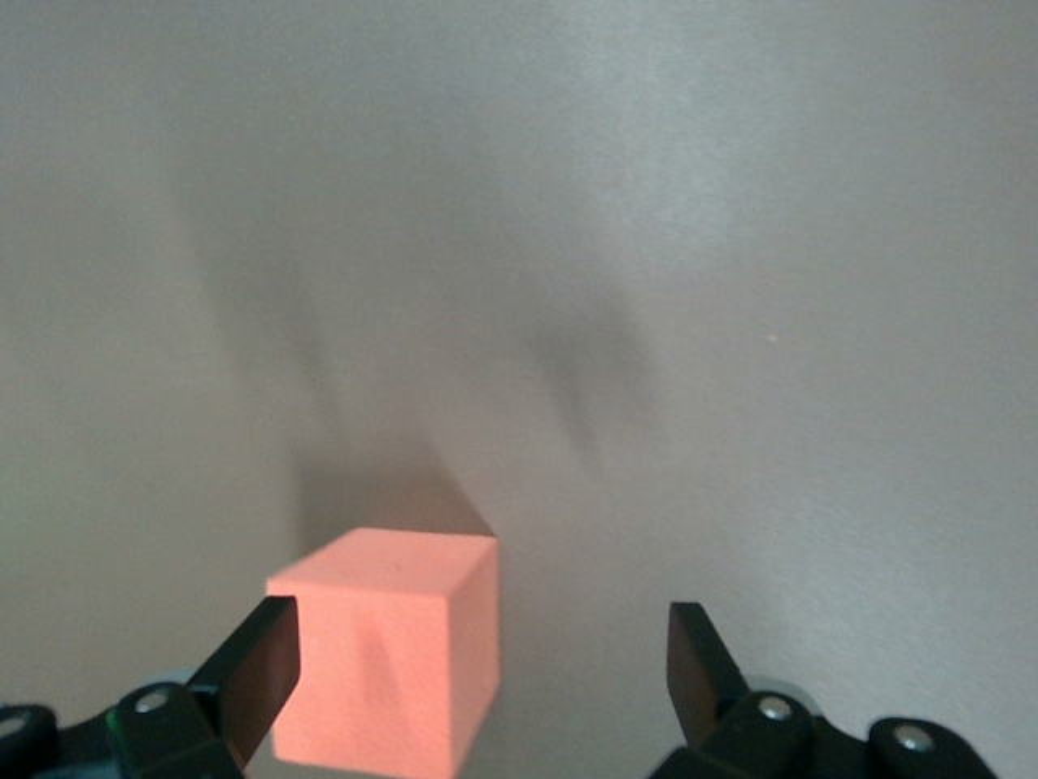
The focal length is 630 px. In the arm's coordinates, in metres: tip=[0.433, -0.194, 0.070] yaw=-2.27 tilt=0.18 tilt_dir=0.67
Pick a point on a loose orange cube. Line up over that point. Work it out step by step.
Loose orange cube: pixel (388, 646)
Going straight down, the gripper lands at: (532, 549)
Offset right in the image ~ -0.033 m
Offset up in the image ~ -0.012 m
Image right, in the arm's axes = (cos(yaw), sin(yaw)) = (cos(-2.27), sin(-2.27)) = (-0.644, -0.765)
Image up, in the arm's axes = (-sin(yaw), cos(yaw)) = (0.765, -0.644)
Move = offset right * image right + offset up * image up = -0.033 * (-0.644, -0.765) + (-0.012) * (0.765, -0.644) = (0.012, 0.033) m
Goal = tip + move = (0.433, -0.194) + (0.012, 0.033) = (0.445, -0.161) m
Length of the move = sqrt(0.012**2 + 0.033**2) = 0.035 m
Lined up already (within 0.02 m)? 0.035 >= 0.02, so no
